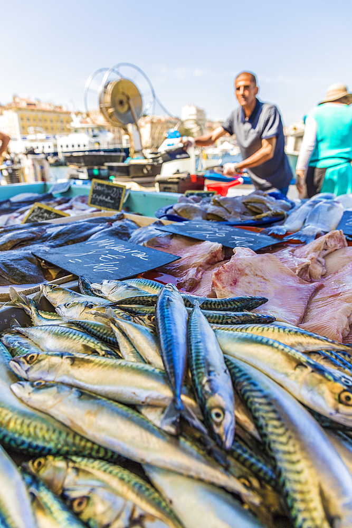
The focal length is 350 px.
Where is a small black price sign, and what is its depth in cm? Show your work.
Position in the image: (106, 258)
Edge pixels: (33, 253), (180, 257)
Size in pixels = sqrt((180 - 33)^2 + (257 - 253)^2) = 147 px
True size ≈ 33.0 cm
Depth = focal length * true size / size in pixels = 350 * 33.0 / 147 = 78.6 cm
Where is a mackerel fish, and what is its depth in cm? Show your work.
Position in the image: (125, 432)
Edge pixels: (15, 383), (258, 497)
Size in pixels = sqrt((258 - 15)^2 + (497 - 383)^2) = 268 px
True size ≈ 30.5 cm
Depth = focal length * true size / size in pixels = 350 * 30.5 / 268 = 39.8 cm
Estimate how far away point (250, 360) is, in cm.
44.2
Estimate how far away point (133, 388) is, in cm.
41.9
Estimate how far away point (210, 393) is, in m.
0.397
